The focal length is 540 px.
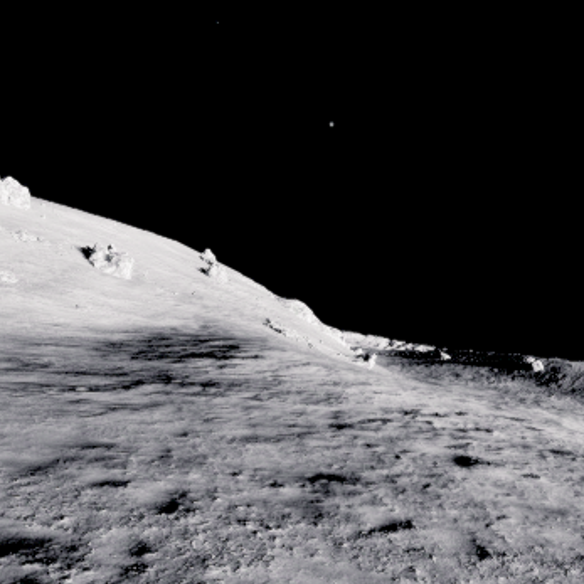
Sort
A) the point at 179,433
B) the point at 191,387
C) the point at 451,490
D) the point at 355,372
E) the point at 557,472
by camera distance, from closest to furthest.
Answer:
1. the point at 451,490
2. the point at 179,433
3. the point at 557,472
4. the point at 191,387
5. the point at 355,372

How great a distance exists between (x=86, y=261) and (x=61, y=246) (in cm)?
470

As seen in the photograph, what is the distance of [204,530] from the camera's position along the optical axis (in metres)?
6.26

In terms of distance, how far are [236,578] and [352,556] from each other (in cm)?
171

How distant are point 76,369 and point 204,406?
6.21 metres

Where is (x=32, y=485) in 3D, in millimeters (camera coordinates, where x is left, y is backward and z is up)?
(3453, -6534, -2597)

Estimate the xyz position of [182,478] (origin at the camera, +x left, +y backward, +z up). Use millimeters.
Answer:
(1716, -8019, -2925)

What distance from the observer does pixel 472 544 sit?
24.9 ft

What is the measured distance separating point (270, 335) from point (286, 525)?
143ft

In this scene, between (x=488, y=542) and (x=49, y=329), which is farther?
(x=49, y=329)

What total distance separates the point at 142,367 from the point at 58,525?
596 inches

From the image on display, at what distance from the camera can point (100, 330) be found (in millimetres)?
35305

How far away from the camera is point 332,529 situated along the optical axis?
716 cm

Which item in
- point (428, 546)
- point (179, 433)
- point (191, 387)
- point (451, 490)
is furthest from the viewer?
point (191, 387)

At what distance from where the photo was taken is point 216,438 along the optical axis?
1103cm

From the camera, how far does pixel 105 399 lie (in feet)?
43.1

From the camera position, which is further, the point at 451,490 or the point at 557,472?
the point at 557,472

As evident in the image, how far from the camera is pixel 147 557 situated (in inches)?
208

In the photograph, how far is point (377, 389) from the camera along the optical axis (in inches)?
940

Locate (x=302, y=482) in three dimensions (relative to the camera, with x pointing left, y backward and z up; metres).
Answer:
(-0.12, -9.04, -3.23)

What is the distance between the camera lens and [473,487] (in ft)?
35.0

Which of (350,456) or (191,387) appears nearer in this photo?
(350,456)

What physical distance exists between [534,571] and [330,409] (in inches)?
389
